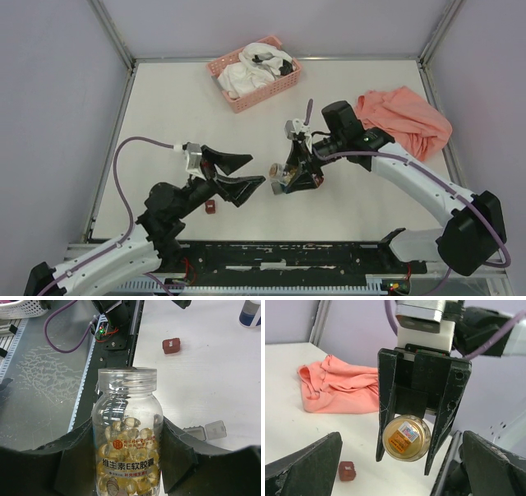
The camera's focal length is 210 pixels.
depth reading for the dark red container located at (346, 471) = 412 mm
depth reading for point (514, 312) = 632 mm
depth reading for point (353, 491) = 405 mm
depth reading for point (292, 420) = 495 mm
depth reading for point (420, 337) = 223 mm
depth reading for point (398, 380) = 256 mm
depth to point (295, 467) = 86 mm
